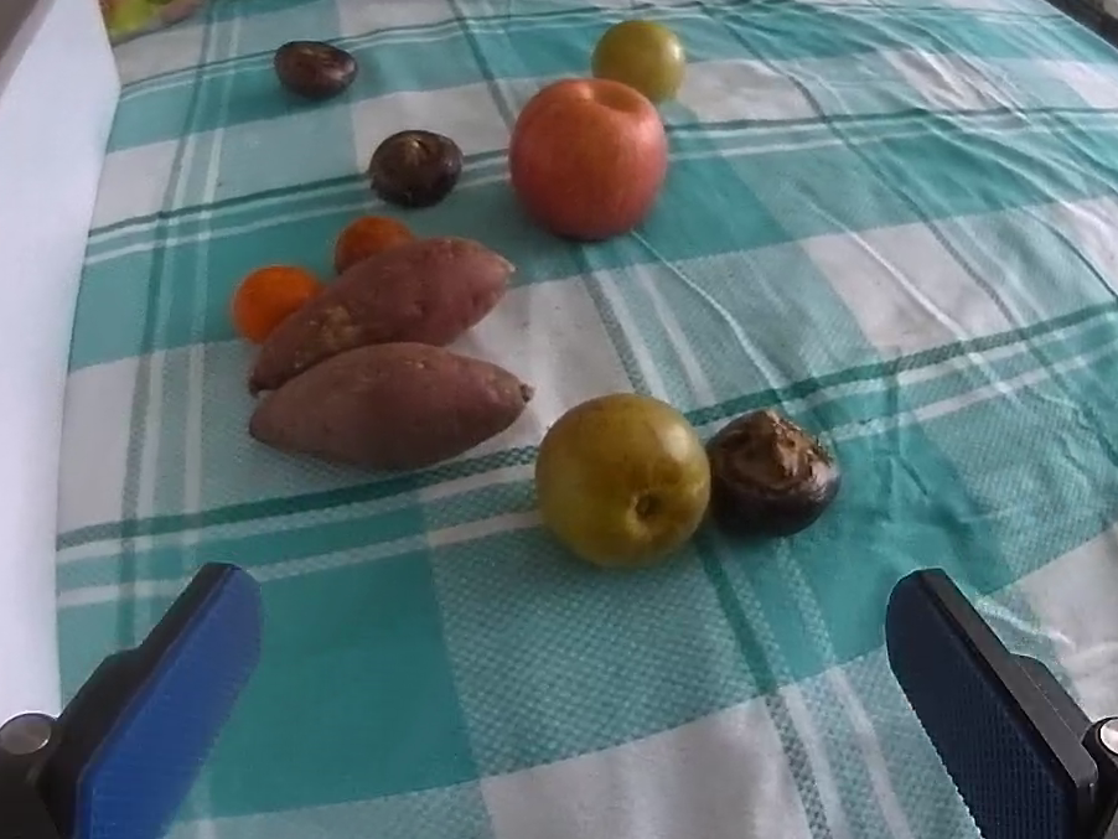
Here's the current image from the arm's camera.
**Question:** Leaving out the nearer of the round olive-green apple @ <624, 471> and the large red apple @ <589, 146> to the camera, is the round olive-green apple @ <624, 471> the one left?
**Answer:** no

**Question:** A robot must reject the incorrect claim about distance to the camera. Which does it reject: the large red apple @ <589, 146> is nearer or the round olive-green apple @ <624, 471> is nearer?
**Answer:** the large red apple is nearer

